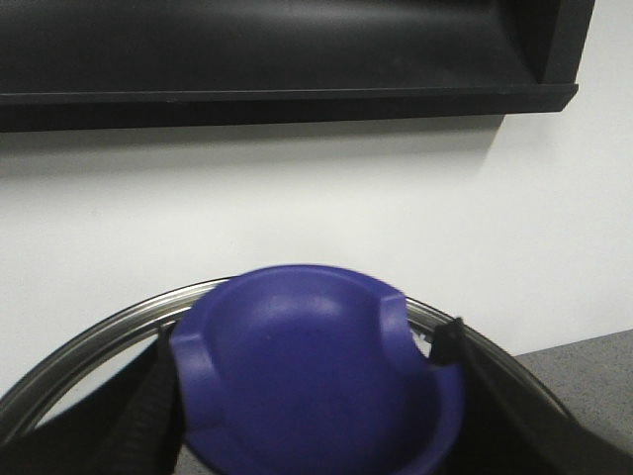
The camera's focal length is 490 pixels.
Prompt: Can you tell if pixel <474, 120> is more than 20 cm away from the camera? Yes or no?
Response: yes

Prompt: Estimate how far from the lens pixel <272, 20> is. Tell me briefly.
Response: Estimated at 33 cm.

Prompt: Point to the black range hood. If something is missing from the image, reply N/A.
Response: <278, 50>

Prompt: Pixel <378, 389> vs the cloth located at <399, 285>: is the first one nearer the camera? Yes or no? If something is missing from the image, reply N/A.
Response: N/A

